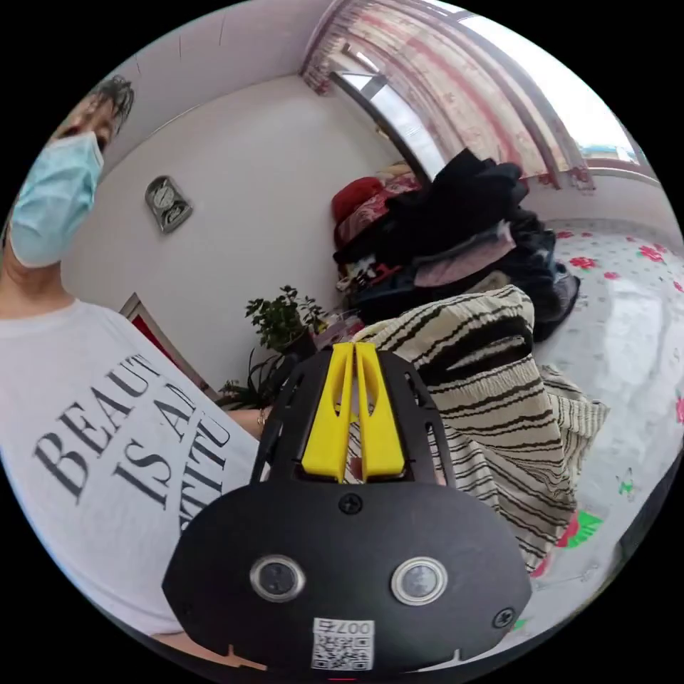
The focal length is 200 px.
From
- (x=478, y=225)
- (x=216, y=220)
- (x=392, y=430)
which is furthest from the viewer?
(x=216, y=220)

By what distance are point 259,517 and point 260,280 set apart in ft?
4.918

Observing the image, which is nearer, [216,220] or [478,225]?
[478,225]

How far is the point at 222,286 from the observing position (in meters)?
1.240

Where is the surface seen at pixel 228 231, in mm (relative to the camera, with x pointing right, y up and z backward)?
(-821, 841, -1141)

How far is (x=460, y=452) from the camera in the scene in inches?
12.56

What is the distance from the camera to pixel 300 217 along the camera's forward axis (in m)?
1.252

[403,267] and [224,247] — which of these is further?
[224,247]

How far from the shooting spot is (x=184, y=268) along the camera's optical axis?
111.1cm

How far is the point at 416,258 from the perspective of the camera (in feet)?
1.683

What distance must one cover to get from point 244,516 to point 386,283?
0.685 meters

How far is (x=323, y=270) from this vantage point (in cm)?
141.7

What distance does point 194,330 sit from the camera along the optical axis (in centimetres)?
124.9

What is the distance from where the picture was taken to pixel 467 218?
32.1 cm

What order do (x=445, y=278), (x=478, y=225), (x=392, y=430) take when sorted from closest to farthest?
(x=392, y=430)
(x=478, y=225)
(x=445, y=278)

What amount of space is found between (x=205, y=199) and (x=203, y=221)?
0.620ft

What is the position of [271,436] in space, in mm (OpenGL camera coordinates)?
(-27, -32, -68)

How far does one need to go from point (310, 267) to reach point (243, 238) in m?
0.540

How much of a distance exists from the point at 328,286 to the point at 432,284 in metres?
1.064

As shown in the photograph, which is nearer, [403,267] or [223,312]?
[403,267]

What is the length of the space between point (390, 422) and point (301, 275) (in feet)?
4.825

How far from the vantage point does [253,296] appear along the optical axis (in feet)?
4.357

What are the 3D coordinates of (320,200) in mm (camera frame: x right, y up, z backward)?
(-169, 1108, -1247)
